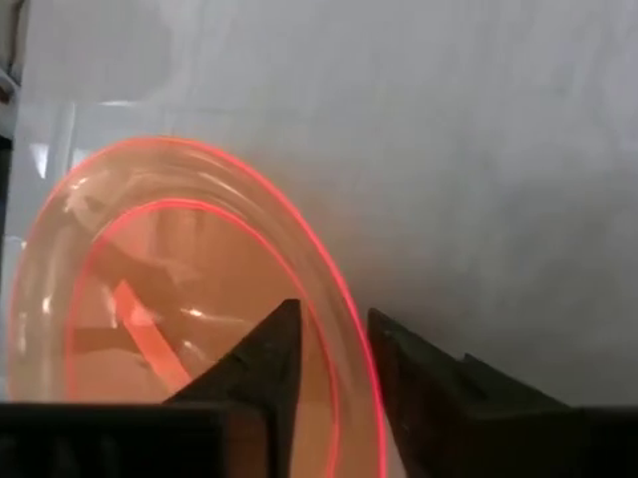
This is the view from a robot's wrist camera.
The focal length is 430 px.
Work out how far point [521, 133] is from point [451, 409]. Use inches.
approximately 2.0 in
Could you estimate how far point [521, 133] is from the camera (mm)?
approximately 81 mm
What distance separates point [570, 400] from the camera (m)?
approximately 0.081 m
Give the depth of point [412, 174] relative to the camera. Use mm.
approximately 89 mm
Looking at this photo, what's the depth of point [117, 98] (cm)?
approximately 12.8 cm
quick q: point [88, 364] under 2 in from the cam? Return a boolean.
false
